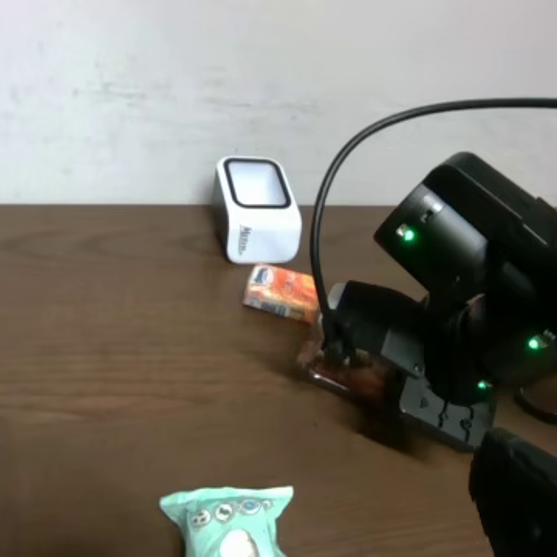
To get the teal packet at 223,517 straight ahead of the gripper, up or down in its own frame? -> For pointing at the teal packet at 223,517, the required vertical shift in the end effector's frame is down.
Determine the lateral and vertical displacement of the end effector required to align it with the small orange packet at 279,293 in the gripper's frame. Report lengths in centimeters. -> The gripper should go 5 centimeters to the right and 17 centimeters down.
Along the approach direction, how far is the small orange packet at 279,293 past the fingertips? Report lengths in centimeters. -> 40 centimeters ahead.
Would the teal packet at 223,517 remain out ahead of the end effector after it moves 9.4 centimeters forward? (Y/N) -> Y
